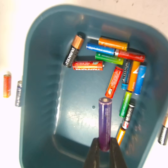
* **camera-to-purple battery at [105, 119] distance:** 8.2 cm.
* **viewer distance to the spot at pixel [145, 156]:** 11.2 cm.
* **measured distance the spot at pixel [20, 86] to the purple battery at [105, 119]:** 19.2 cm.
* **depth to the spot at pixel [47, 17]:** 11.4 cm.
